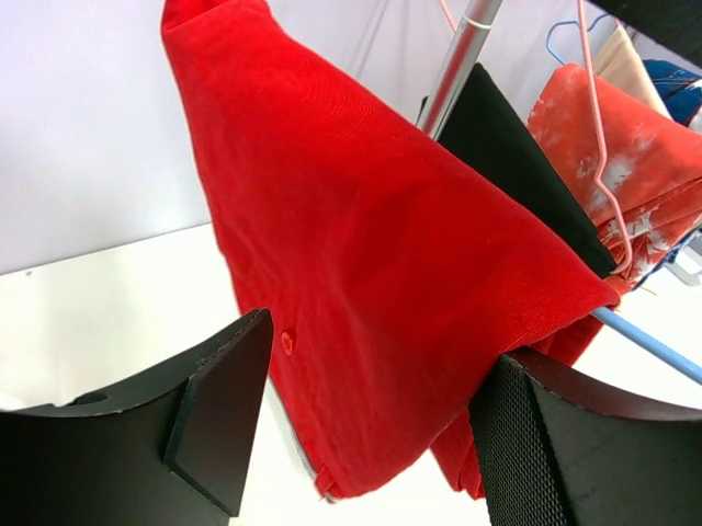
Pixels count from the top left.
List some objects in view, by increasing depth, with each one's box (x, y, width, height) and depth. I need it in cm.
metal clothes rack: [418, 0, 284, 385]; 29.1 cm
red tie-dye cloth: [528, 65, 174, 229]; 42.3 cm
beige cloth: [593, 25, 78, 93]; 56.0 cm

